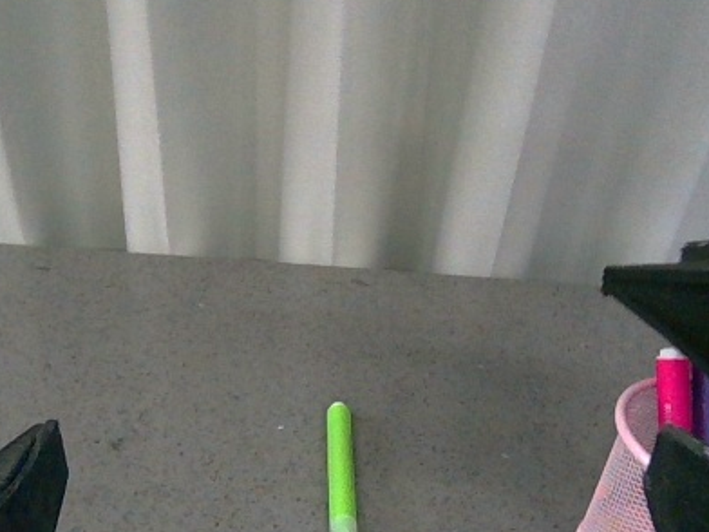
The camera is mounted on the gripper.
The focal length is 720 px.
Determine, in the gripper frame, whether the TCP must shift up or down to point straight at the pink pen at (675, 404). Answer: Down.
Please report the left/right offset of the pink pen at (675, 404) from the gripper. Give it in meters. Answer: Right 0.171 m.
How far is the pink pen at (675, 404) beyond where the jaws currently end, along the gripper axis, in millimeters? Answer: 184 mm.
